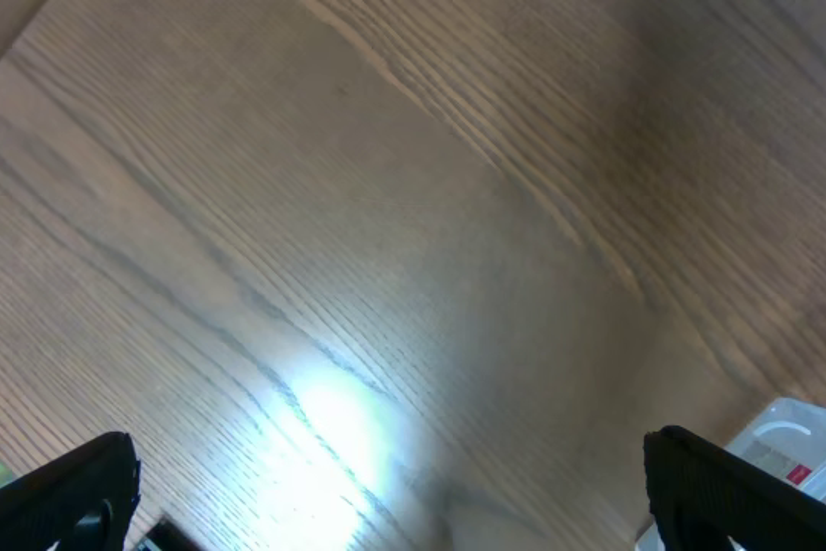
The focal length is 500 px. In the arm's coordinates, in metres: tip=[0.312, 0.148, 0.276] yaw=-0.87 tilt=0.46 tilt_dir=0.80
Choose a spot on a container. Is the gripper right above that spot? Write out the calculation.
Container: at (823, 450)
Going straight down, the gripper lands at: (424, 319)
Error right in the image ≈ 0.239 m
Error up in the image ≈ -0.068 m
Image right, in the arm's axes = (cos(yaw), sin(yaw)) = (cos(-0.87), sin(-0.87)) = (0.645, -0.764)
Image up, in the arm's axes = (-sin(yaw), cos(yaw)) = (0.764, 0.645)
Move = error right · image right + error up · image up = 0.239 · (0.645, -0.764) + (-0.068) · (0.764, 0.645) = (0.102, -0.226) m
New position = tip + move = (0.312, 0.148) + (0.102, -0.226) = (0.414, -0.078) m
Length of the move = √(0.102² + (-0.226)²) = 0.248 m
Lined up (within 0.02 m)? 0.248 ≥ 0.02, so no
